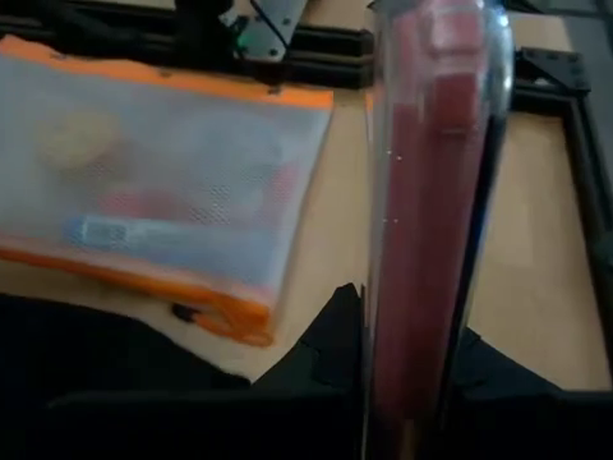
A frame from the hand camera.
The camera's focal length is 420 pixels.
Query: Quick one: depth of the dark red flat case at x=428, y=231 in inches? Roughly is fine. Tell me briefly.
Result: It's about 2 in away.
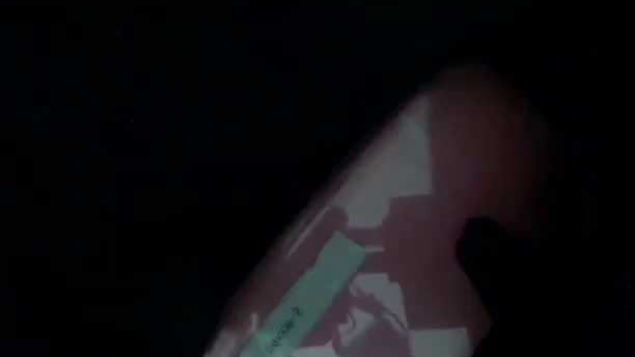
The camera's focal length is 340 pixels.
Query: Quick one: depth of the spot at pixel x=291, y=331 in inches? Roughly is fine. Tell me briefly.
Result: It's about 4 in away.
